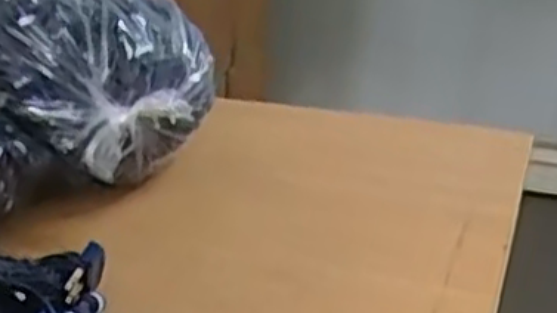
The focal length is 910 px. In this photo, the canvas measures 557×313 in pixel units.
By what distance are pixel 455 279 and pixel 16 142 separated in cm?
25.7

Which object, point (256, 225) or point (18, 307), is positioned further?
point (256, 225)

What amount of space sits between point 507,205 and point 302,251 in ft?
0.428

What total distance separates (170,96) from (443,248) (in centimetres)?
18.0

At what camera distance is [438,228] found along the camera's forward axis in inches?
21.64

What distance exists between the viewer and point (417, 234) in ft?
1.787

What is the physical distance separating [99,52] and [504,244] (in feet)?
0.820

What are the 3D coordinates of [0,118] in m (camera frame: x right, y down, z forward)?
(-0.163, -0.022, 0.521)

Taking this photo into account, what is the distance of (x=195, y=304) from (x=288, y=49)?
121.9 centimetres

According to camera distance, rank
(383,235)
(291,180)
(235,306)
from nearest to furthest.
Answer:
(235,306) → (383,235) → (291,180)

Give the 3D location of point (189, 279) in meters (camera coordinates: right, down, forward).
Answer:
(-0.050, 0.069, 0.505)

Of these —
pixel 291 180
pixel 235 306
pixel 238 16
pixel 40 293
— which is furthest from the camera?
pixel 238 16

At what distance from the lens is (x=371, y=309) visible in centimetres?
47.6

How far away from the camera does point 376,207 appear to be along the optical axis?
572mm

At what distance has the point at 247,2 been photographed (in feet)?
5.126

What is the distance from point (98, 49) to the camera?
506 mm

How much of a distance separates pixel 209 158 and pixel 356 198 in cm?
11.6

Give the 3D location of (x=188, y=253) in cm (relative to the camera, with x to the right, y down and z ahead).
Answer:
(-5.3, 5.7, 53.3)

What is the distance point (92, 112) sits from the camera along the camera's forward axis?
521mm

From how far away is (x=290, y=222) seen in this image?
564mm

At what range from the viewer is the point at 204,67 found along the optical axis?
56.4 cm

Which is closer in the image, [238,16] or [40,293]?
[40,293]

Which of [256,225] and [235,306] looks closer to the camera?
[235,306]
